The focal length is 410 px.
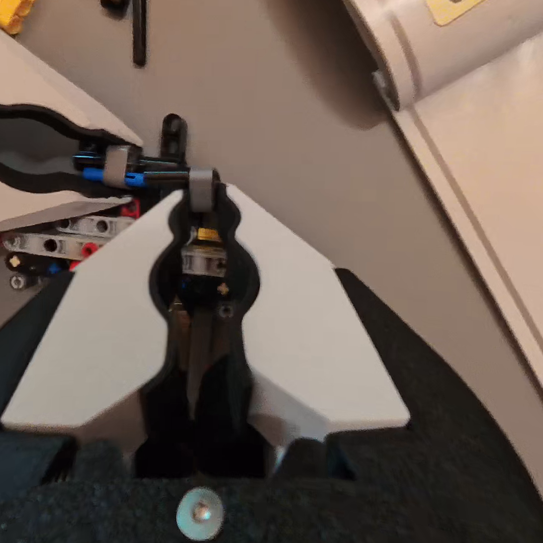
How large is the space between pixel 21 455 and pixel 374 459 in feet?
0.169

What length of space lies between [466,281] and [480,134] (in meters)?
0.052

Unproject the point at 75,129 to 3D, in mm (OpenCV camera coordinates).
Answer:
(-64, -46, 118)

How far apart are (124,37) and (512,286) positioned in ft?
0.548

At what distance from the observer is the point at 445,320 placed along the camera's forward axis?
0.544 ft

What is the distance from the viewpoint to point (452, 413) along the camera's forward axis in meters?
0.073

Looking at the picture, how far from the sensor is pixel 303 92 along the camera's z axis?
14.3 cm

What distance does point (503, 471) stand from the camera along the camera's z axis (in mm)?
66

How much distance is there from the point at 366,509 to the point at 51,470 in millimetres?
43

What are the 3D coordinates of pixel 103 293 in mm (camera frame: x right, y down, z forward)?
(-38, 4, 85)

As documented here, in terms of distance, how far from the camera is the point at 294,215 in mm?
157

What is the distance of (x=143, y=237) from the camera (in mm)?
102

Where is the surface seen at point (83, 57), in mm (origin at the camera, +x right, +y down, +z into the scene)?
(-75, -85, 141)

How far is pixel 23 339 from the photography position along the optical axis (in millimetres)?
73

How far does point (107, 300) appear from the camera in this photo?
8.3cm

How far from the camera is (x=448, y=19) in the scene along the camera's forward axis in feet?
0.365
